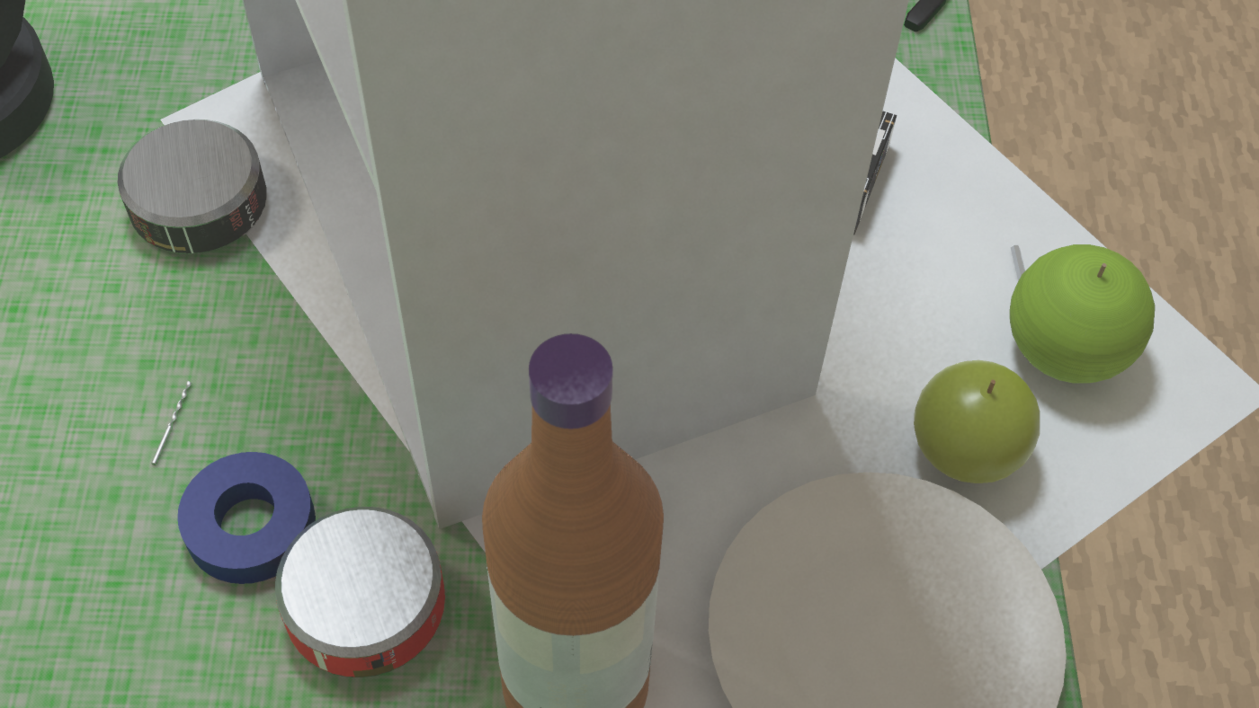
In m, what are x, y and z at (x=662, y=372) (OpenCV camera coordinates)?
(0.017, 0.010, 0.808)

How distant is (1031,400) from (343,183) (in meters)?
0.438

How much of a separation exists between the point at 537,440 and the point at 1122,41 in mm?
1965

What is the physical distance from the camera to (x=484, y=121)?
59.6cm

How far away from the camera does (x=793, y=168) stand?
0.706 meters

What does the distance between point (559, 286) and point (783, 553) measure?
22.0cm

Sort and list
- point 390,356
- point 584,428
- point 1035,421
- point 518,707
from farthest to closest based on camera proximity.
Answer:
point 390,356, point 1035,421, point 518,707, point 584,428

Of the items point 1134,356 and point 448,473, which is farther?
point 1134,356

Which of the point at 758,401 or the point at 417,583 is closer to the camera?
the point at 417,583

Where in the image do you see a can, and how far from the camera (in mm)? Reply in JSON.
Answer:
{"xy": [361, 591], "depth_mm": 790}

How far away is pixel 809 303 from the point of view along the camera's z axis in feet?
2.664

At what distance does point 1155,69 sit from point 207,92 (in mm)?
1665

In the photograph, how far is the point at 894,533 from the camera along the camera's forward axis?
0.845 metres

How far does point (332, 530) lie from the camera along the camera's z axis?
808mm

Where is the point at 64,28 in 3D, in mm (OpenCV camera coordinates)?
(-383, -221, 1049)

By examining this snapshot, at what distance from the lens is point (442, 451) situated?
783mm

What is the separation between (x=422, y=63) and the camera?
558 mm

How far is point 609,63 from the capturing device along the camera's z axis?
598 mm
